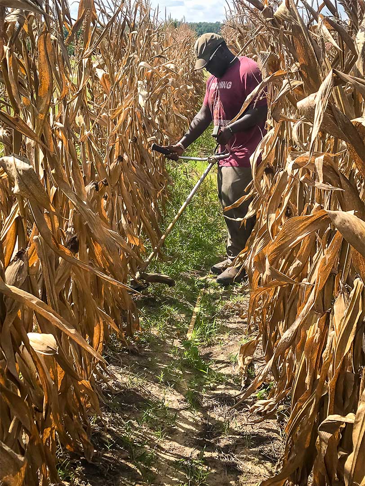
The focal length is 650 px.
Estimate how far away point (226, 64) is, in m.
4.728
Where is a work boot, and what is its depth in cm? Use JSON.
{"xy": [230, 276], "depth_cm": 485.0}
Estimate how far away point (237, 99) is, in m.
4.722
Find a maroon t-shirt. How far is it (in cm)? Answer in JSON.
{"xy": [231, 104], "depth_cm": 475.2}
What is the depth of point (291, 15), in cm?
256.9
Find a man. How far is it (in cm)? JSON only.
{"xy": [231, 136], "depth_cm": 452.3}
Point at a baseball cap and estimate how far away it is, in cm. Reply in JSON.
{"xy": [206, 48], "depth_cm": 475.8}
